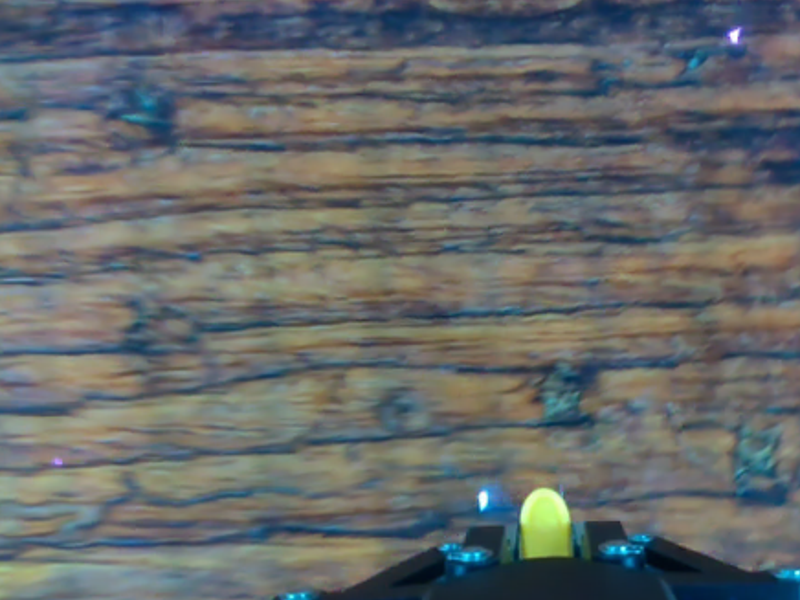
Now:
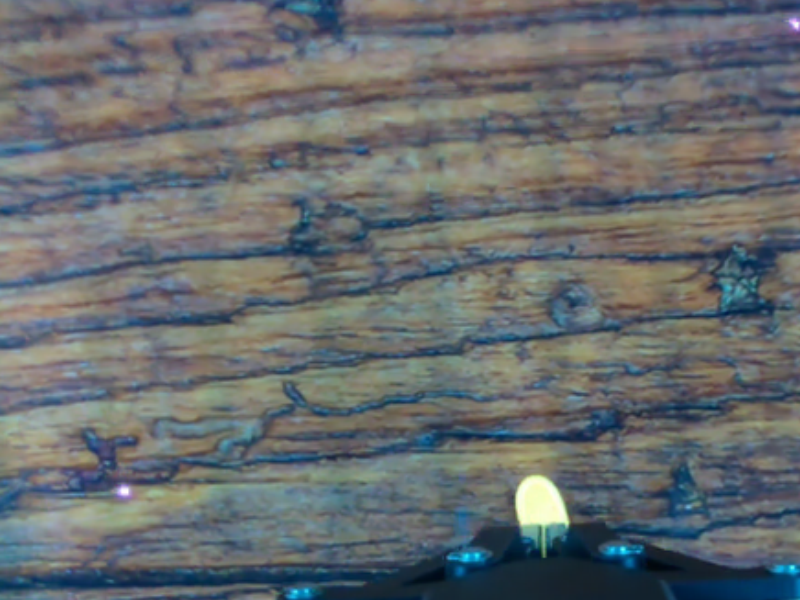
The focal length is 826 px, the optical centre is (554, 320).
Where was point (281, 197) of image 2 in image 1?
[116, 298]
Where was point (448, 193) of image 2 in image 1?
[279, 301]
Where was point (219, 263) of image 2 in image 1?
[56, 358]
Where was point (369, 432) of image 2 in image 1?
[204, 522]
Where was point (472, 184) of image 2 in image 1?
[303, 293]
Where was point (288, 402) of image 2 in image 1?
[126, 491]
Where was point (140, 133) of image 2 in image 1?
out of view
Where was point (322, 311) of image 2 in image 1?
[156, 407]
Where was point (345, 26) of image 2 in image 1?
[179, 138]
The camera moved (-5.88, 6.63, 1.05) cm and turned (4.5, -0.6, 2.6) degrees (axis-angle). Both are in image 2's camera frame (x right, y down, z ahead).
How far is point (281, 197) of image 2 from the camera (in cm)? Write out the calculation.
Match in image 1: (116, 298)
Lens distortion: small
Without the rotation = (116, 298) rotated by (-4.5, 0.6, -2.6) degrees = (127, 382)
Disparity in y = 382 − 197 = 185 px
Pixels from centre = 382 − 320 = 62 px
Depth = (focal length × move down − pixels from centre × move ahead) ÷ disparity = (826 × 6.63 − 62 × 1.05) ÷ 185 = (5476.38 − 65.1) ÷ 185 = 5411.28 ÷ 185 = 29.3 cm
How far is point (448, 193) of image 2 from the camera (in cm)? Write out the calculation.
Match in image 1: (279, 301)
Lens distortion: small
Without the rotation = (279, 301) rotated by (-4.5, 0.6, -2.6) degrees = (289, 378)
Disparity in y = 378 − 193 = 185 px
Pixels from centre = 378 − 320 = 58 px
Depth = (focal length × move down − pixels from centre × move ahead) ÷ disparity = (826 × 6.63 − 58 × 1.05) ÷ 185 = (5476.38 − 60.9) ÷ 185 = 5415.48 ÷ 185 = 29.3 cm
